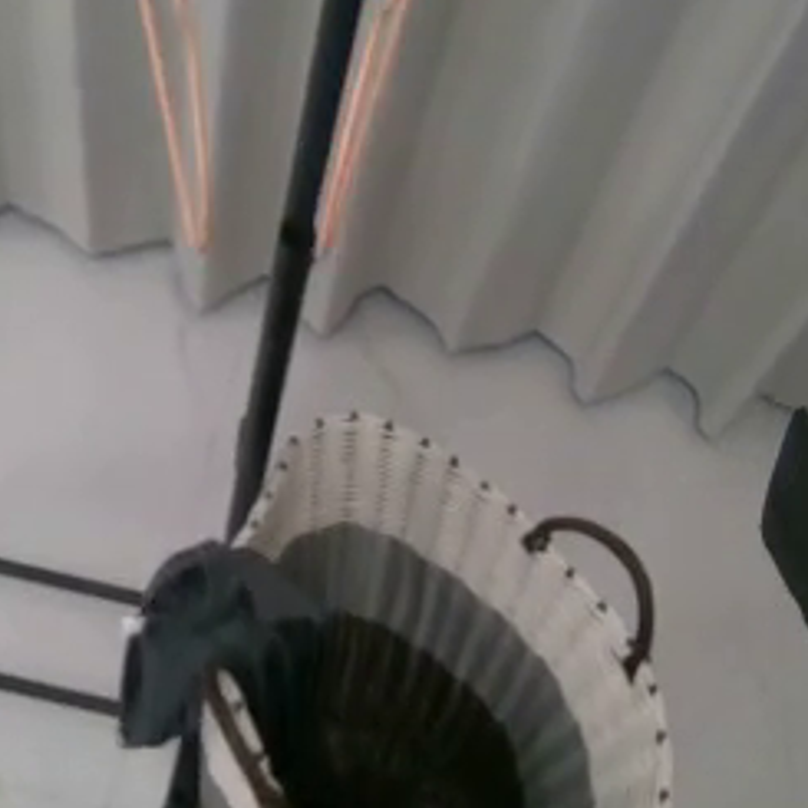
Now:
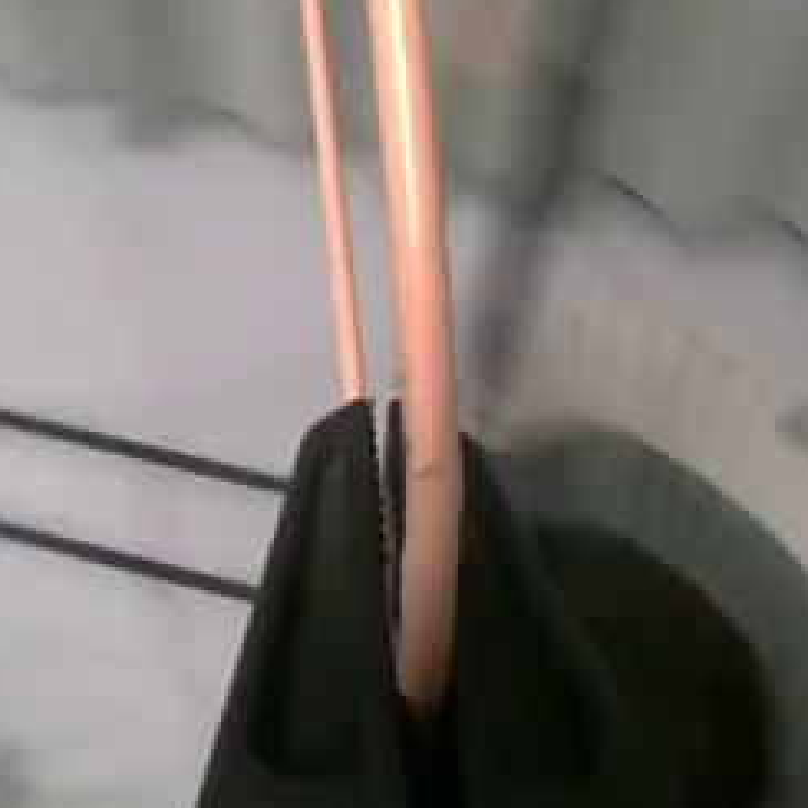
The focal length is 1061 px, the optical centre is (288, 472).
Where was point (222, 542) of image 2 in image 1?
[3, 637]
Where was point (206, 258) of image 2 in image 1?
[1, 357]
